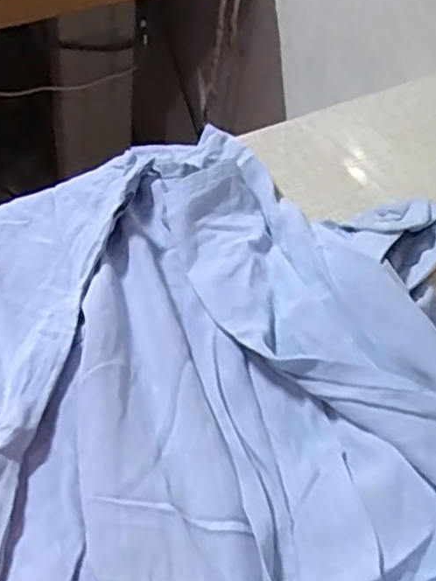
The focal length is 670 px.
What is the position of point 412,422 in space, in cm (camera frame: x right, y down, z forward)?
(9.8, 6.5, 34.7)

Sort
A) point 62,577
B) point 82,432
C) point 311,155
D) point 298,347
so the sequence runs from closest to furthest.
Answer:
point 62,577, point 82,432, point 298,347, point 311,155

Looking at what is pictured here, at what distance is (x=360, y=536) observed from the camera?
0.326 metres

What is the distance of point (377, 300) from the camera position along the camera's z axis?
1.254 ft

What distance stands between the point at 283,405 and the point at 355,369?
48 millimetres

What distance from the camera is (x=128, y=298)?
0.422m

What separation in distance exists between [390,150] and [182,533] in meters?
0.359

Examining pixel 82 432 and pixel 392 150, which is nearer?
pixel 82 432

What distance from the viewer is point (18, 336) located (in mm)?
391

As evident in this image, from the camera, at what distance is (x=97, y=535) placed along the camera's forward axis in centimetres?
31.4

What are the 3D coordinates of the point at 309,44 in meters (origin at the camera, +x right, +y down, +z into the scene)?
(0.110, -0.297, 0.787)

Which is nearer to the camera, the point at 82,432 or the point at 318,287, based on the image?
the point at 82,432

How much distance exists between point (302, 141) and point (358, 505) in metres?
0.306

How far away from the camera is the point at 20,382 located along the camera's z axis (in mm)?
362

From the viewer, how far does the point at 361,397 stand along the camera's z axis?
0.358m

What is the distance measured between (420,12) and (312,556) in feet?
1.761

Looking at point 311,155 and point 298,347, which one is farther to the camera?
point 311,155

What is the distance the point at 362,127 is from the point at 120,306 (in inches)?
11.19

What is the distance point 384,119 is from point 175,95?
59.6cm

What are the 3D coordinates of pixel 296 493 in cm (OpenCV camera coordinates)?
(3.9, 10.1, 34.8)

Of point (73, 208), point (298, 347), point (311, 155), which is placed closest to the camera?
point (298, 347)

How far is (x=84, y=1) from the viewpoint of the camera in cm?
69.9

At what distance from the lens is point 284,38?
0.817m
